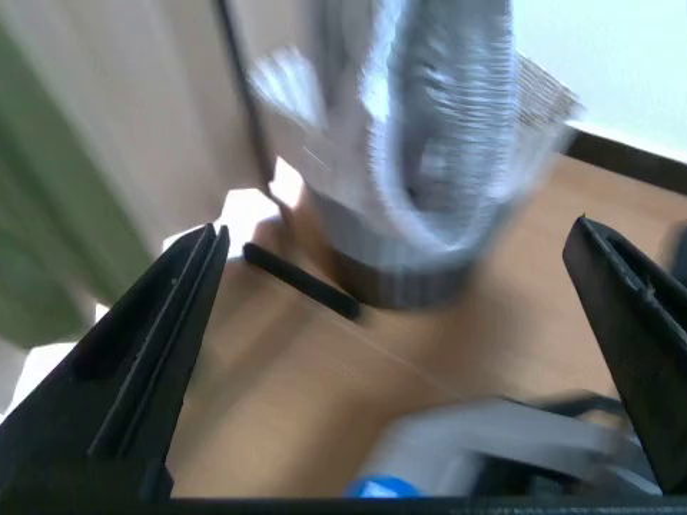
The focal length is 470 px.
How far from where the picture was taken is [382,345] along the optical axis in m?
0.991

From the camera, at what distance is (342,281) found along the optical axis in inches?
40.30

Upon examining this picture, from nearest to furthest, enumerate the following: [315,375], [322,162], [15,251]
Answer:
[15,251]
[322,162]
[315,375]

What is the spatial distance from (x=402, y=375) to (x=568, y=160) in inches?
32.41

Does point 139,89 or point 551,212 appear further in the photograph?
point 551,212

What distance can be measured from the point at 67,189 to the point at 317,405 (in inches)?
25.98

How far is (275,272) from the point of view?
3.540ft

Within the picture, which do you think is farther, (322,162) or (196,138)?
(196,138)

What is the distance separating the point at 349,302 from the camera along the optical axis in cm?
104.0

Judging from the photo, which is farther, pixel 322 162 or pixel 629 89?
pixel 629 89

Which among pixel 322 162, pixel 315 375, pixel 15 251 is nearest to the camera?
pixel 15 251

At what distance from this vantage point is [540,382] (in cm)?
95.6

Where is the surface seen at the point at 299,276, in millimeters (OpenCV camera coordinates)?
(-100, 44, 1065)

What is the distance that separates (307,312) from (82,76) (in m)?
0.592

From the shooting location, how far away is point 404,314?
103.5 centimetres

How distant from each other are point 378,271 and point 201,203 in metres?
0.438

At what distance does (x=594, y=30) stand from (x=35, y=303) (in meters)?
1.256

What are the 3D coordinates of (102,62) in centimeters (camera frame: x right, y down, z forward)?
(-38.6, -31.3, 76.2)

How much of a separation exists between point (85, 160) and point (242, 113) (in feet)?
2.207

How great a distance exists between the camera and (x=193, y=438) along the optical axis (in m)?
0.877

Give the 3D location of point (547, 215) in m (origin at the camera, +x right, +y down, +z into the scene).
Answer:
(0.532, -0.111, 1.211)

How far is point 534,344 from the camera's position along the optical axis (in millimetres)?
1006

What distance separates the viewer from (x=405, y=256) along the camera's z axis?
884 millimetres
